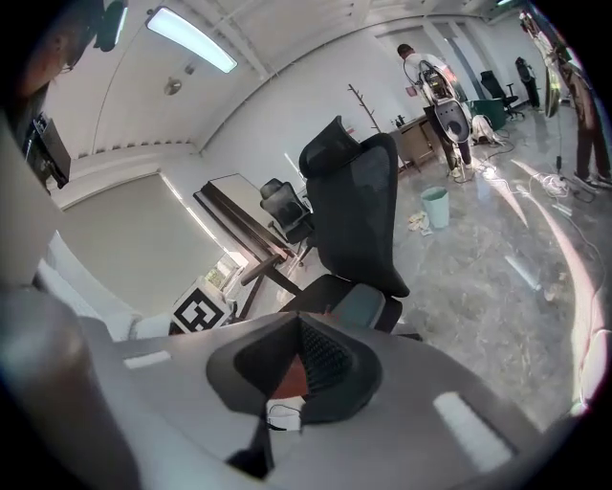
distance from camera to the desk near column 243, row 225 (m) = 2.3
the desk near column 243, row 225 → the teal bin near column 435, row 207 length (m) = 2.4
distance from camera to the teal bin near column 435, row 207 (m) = 0.9
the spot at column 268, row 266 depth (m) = 0.8
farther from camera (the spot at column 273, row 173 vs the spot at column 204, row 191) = spot at column 273, row 173
